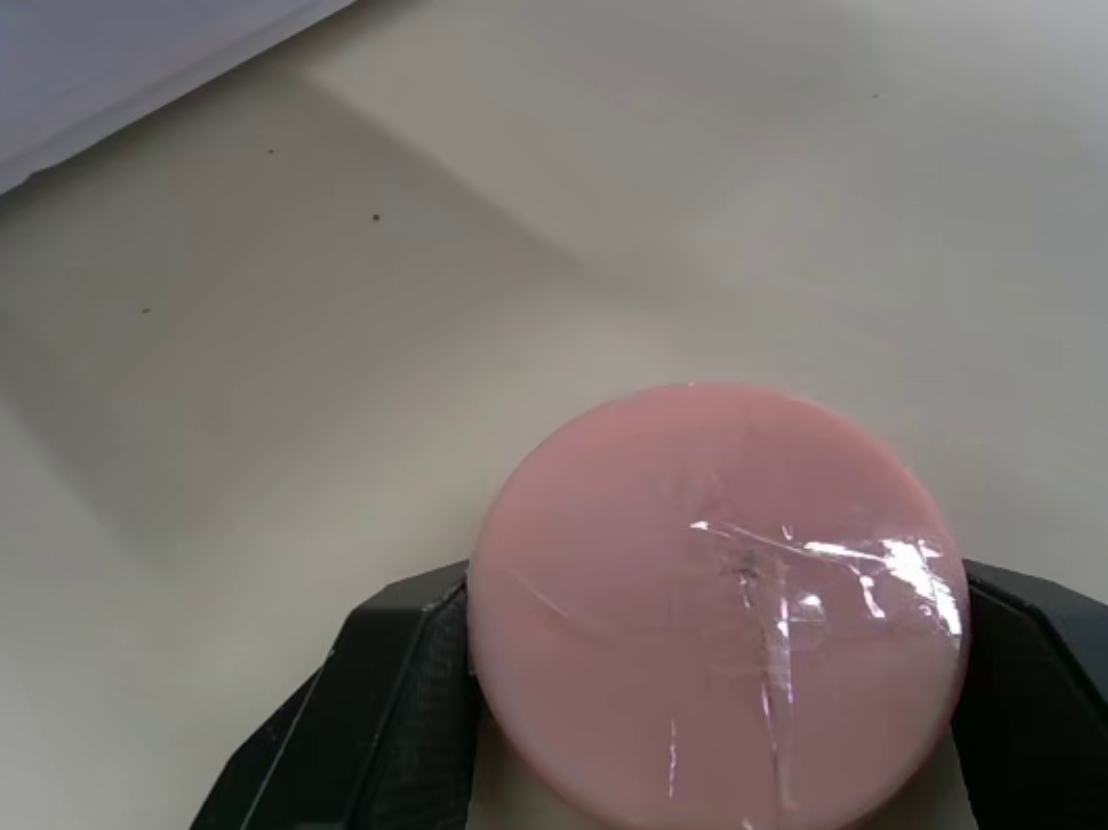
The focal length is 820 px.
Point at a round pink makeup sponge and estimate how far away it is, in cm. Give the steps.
Location: (720, 589)
Opposite edges: (543, 443), (894, 794)
Apparent size = sqrt((894 - 543)^2 + (794 - 443)^2) = 496 px
Real size ≈ 5.1 cm
Distance from the camera = focal length * real size / apparent size = 820 * 5.1 / 496 = 8.4 cm
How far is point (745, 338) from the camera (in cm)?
11.8
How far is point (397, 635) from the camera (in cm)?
7.7
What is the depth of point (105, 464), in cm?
11.4
